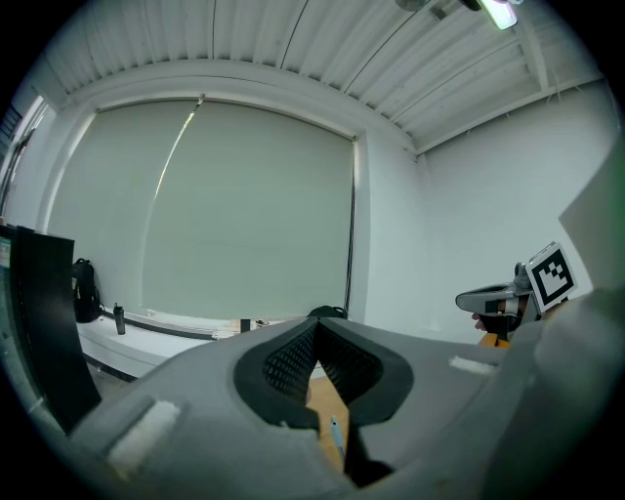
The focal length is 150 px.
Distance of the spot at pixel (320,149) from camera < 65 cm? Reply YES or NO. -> NO
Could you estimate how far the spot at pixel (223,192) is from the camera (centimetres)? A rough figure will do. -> Somewhere near 96 cm.
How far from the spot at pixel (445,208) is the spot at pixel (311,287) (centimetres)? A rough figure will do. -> About 180 cm.
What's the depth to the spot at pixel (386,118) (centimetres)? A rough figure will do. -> Its depth is about 139 cm.
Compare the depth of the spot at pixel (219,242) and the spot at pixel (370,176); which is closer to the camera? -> The spot at pixel (219,242) is nearer the lens.
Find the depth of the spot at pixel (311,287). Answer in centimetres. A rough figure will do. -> 120 cm, roughly.
